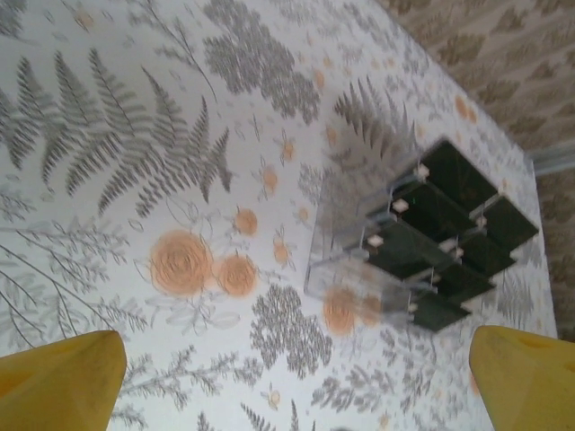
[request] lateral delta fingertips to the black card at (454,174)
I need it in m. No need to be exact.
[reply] 0.12 metres to the right
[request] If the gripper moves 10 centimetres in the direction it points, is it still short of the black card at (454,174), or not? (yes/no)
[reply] yes
